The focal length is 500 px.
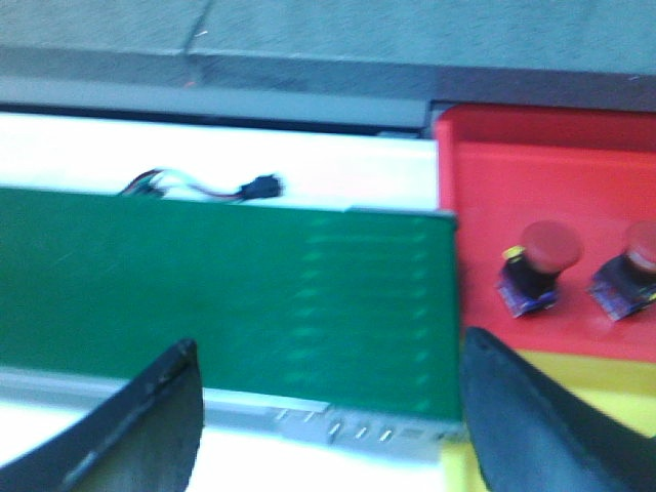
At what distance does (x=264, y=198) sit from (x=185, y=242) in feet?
0.41

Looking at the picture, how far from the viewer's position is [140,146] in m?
0.52

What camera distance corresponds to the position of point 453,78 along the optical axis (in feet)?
1.44

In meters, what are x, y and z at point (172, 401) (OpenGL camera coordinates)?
(-0.028, -0.030, -0.093)

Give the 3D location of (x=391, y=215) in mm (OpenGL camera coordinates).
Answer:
(48, 13, -365)

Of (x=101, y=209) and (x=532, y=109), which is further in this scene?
(x=532, y=109)

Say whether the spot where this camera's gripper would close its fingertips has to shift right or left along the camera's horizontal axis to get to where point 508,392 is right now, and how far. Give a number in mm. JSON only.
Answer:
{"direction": "right", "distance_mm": 29}

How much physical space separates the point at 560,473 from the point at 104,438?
0.07 meters

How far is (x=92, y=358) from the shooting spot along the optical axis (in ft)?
1.02

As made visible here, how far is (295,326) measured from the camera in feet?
1.04

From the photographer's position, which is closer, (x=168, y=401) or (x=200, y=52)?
(x=168, y=401)

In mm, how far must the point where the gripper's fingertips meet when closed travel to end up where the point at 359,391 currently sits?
184

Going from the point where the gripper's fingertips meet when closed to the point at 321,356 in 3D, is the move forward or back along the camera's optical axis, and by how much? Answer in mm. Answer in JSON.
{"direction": "forward", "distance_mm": 188}

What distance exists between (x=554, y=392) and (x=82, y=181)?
1.641 feet

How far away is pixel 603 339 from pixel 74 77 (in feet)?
1.71

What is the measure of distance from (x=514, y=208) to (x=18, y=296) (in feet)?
1.29

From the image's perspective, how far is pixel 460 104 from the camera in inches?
18.73

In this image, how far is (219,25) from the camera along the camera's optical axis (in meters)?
0.48

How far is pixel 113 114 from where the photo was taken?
1.816 feet

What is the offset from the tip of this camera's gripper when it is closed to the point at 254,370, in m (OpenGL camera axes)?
(-0.045, -0.049, -0.184)

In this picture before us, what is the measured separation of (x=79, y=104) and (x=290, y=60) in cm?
25.1

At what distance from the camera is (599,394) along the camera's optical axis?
1.149 ft

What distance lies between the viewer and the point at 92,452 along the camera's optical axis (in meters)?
0.07

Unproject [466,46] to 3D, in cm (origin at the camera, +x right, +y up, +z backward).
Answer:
(12.4, 16.4, -44.6)

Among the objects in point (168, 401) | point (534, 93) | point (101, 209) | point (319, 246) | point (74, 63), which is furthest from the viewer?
point (74, 63)

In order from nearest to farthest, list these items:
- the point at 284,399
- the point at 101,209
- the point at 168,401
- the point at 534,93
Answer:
the point at 168,401 < the point at 284,399 < the point at 101,209 < the point at 534,93
